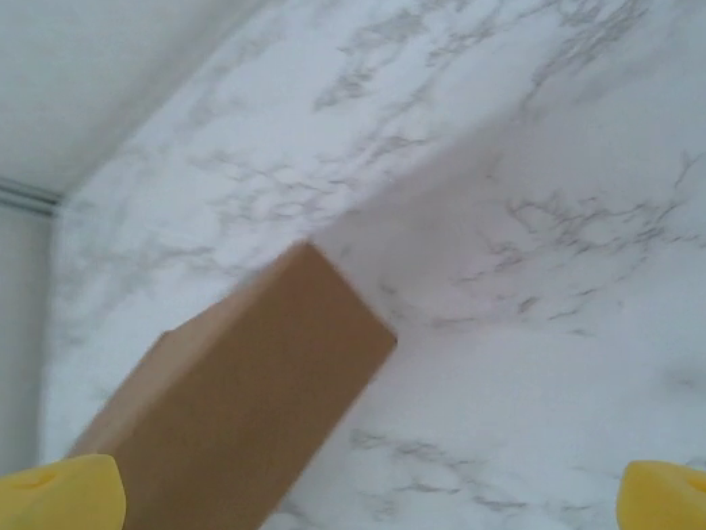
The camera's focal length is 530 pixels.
* **depth to the surface at <123, 127> (m):** 0.733
* **depth to the surface at <87, 210> (m):** 0.758
* **depth to the surface at <89, 60> (m):** 0.634
* **depth to the surface at <483, 185> (m):** 0.329
* **depth to the surface at <702, 422> (m):** 0.226
* **depth to the surface at <314, 487> (m):** 0.369
